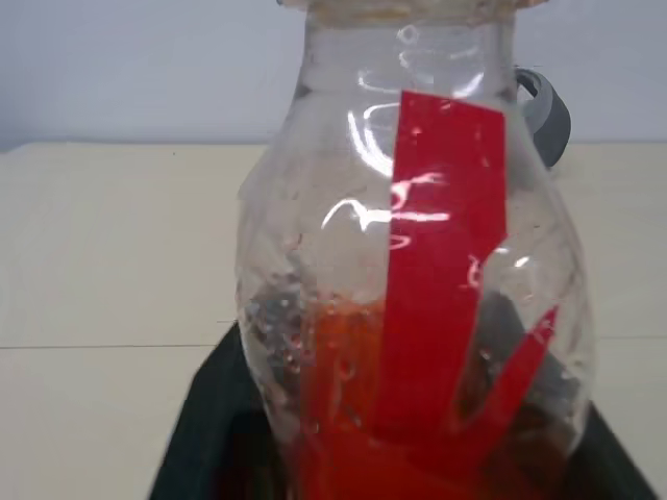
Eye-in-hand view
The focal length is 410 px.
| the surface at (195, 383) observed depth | 7.4 centimeters |
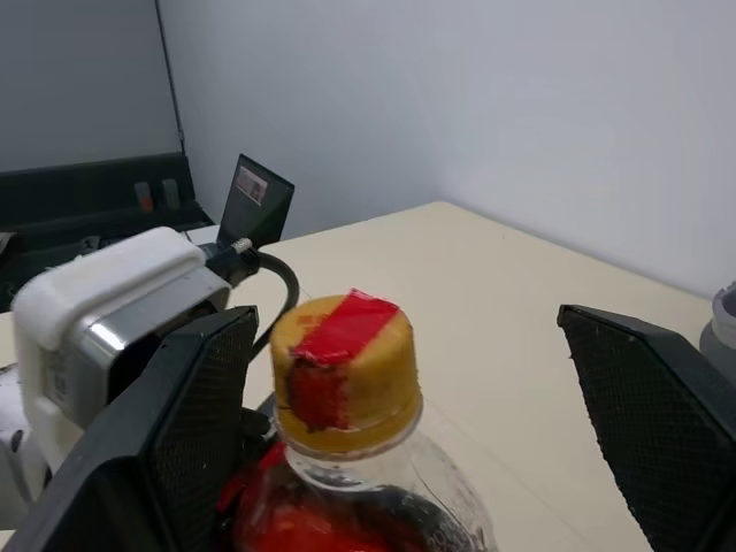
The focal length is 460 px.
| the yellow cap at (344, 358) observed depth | 7.9 centimeters |
